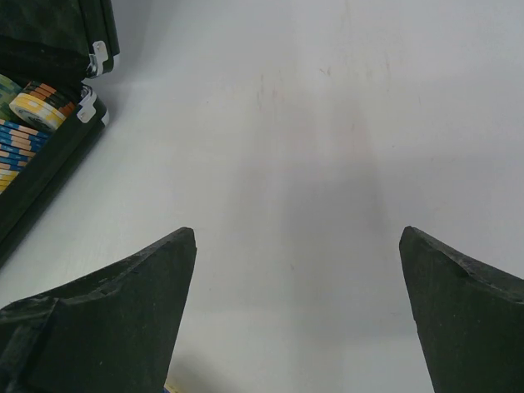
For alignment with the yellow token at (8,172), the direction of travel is left.
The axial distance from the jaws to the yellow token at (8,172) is 7.6 cm.
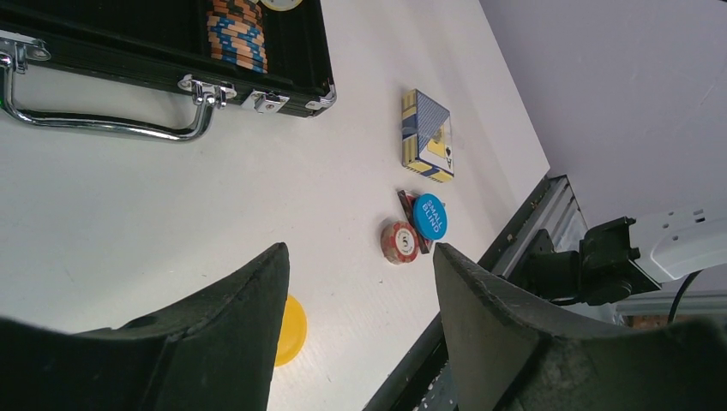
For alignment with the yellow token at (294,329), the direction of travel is left.
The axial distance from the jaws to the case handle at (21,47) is 8.6 cm.
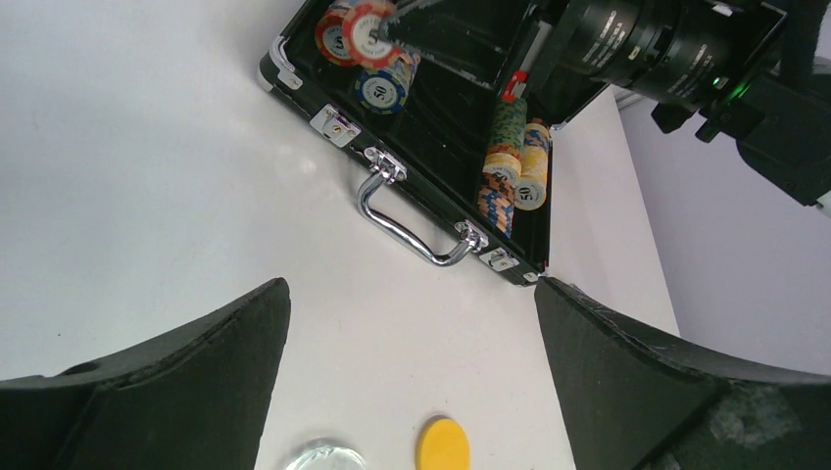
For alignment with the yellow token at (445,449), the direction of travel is right.
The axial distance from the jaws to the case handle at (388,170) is 14.2 cm.
